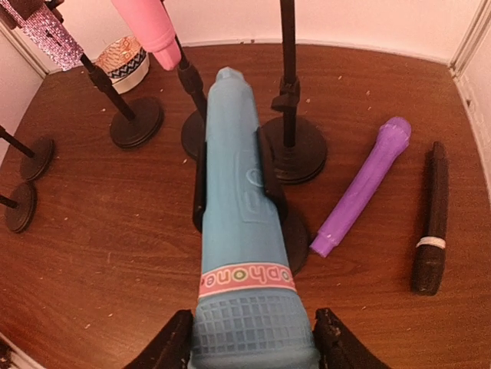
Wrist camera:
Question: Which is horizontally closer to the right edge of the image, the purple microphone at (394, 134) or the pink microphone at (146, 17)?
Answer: the purple microphone

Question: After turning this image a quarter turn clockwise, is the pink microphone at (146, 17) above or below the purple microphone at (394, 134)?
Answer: above

